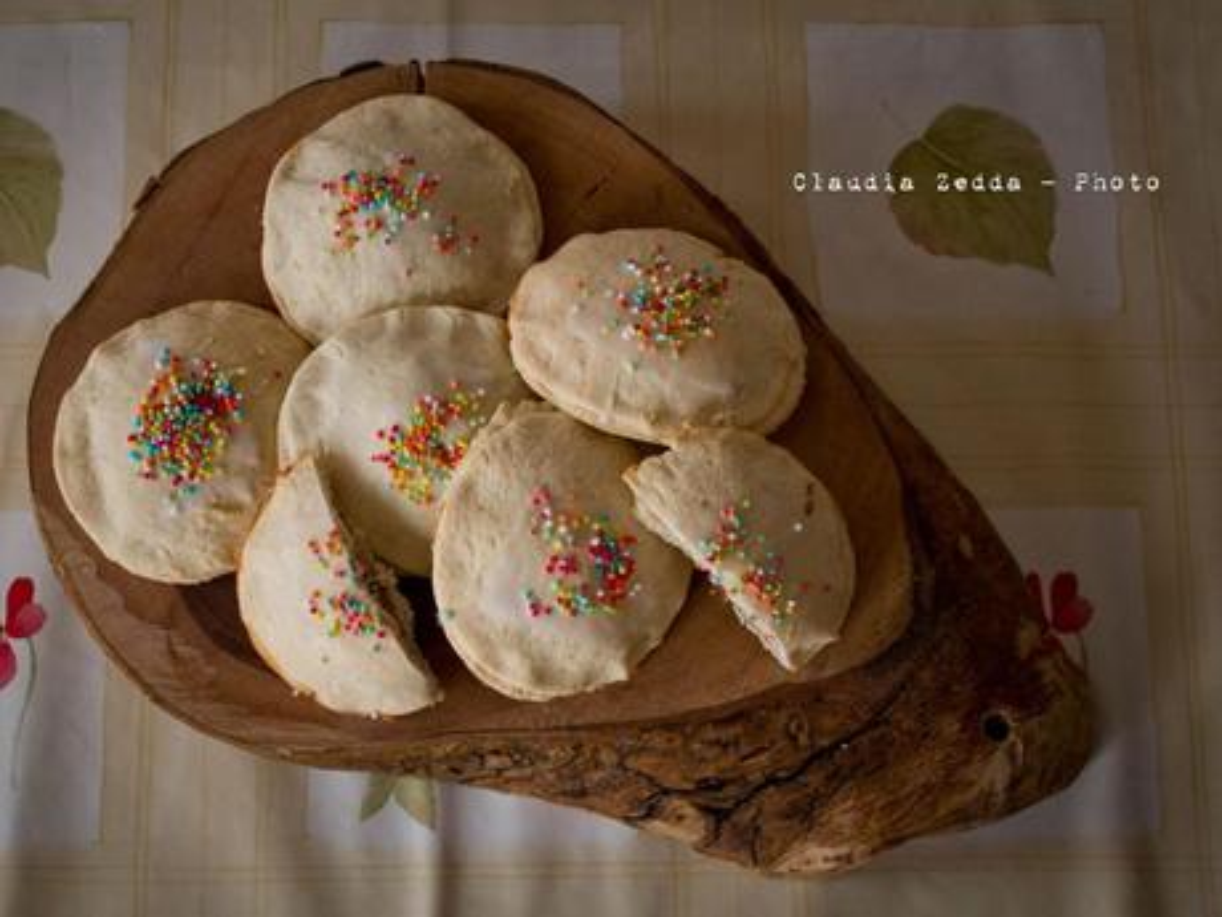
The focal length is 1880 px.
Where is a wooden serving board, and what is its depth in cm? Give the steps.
Pixel: (707, 692)
Endpoints: (94, 285), (1058, 788)
Size in the image = √((1058 − 94)² + (788 − 285)²) = 1087 px
Actual size ≈ 32.4 cm
Distance = focal length × actual size / size in the image = 1880 × 32.4 / 1087 = 56.0 cm
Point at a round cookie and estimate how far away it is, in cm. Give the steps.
Pixel: (657, 336)
Endpoints: (511, 306), (803, 368)
Size in the image = √((803 − 511)² + (368 − 306)²) = 299 px
Actual size ≈ 8.3 cm
Distance = focal length × actual size / size in the image = 1880 × 8.3 / 299 = 52.2 cm
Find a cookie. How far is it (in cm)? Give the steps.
Pixel: (551, 559)
Endpoints: (519, 405), (577, 692)
Size in the image = √((577 − 519)² + (692 − 405)²) = 293 px
Actual size ≈ 8.0 cm
Distance = focal length × actual size / size in the image = 1880 × 8.0 / 293 = 51.3 cm
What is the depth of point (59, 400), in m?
0.568
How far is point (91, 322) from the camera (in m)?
0.571
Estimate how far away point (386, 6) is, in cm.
70.6
